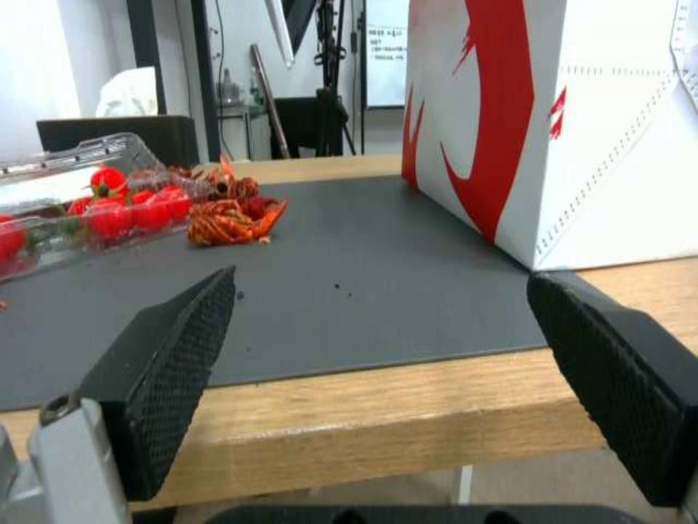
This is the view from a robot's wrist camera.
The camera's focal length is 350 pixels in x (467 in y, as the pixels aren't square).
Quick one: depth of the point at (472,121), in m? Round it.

Close to 0.27m.

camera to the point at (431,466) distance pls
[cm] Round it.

It's roughly 13cm from the lens.

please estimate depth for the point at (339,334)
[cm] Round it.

Around 18cm.

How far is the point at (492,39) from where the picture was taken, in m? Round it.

Its depth is about 0.24m.

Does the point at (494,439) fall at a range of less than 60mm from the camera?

nope

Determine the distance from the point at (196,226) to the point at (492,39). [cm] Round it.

About 26cm.

